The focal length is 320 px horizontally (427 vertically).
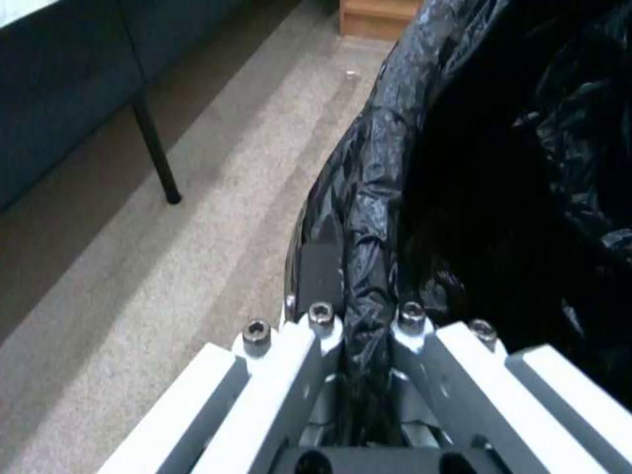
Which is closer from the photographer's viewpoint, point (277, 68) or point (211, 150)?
point (211, 150)

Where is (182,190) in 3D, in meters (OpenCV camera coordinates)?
(-0.274, -0.072, 0.662)

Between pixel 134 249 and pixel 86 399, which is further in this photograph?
pixel 134 249

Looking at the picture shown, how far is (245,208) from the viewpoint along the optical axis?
2.046 ft

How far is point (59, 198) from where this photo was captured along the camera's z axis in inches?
26.07

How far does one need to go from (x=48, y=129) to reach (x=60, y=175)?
15.29 inches

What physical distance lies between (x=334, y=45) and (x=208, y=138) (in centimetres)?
47.7

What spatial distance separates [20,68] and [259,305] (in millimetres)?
358

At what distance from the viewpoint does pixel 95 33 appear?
0.42 meters

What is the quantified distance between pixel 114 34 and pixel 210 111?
0.38 metres

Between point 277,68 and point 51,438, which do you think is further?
point 277,68

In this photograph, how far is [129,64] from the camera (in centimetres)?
47.8

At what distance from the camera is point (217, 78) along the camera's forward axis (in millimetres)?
915

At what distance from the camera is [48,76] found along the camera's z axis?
37.9 cm

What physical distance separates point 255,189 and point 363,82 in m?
0.41

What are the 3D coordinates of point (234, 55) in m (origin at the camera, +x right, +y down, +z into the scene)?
(-0.252, -0.419, 0.988)

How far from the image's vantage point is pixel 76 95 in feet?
1.36

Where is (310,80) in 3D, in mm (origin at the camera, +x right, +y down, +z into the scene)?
(-16, -324, 886)

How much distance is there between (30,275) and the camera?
555mm

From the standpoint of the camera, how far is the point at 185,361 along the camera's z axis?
1.514 feet

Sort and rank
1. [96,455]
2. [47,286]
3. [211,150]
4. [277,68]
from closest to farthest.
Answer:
1. [96,455]
2. [47,286]
3. [211,150]
4. [277,68]

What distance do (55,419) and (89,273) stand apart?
19.3 cm

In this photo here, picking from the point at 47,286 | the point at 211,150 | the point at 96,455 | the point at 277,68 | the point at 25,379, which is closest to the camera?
the point at 96,455
